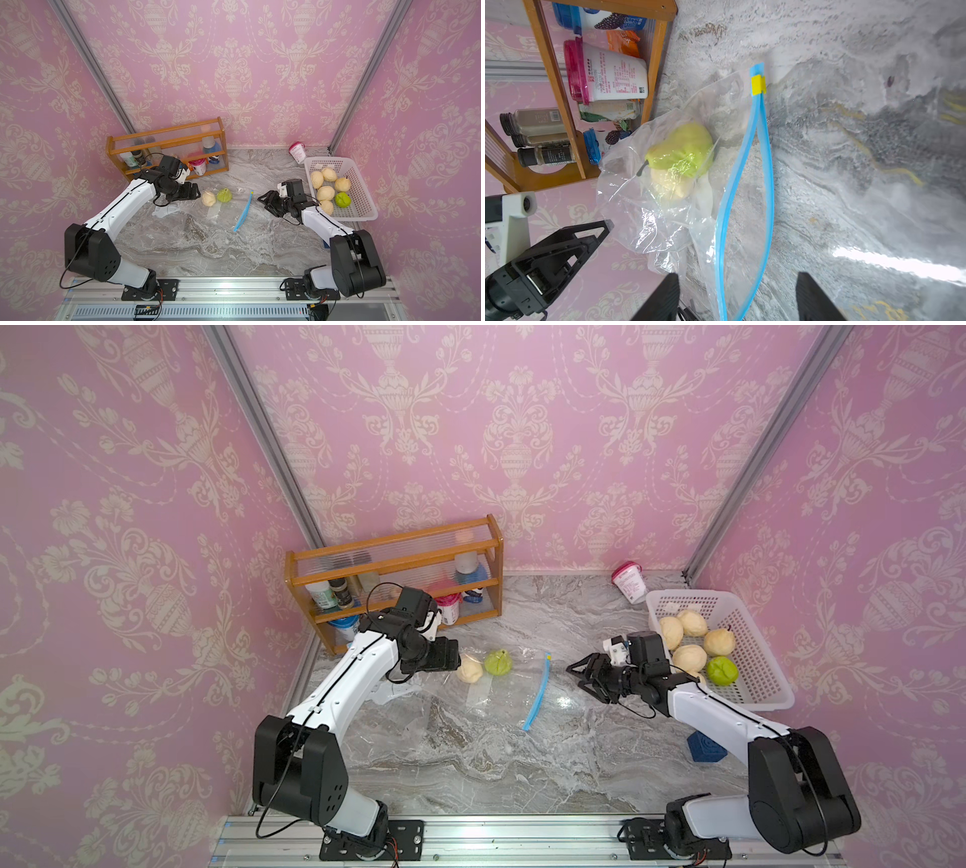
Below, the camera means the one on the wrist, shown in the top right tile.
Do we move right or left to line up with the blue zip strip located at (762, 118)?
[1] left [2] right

2

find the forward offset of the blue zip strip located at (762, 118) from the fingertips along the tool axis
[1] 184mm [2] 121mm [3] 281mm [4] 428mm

2

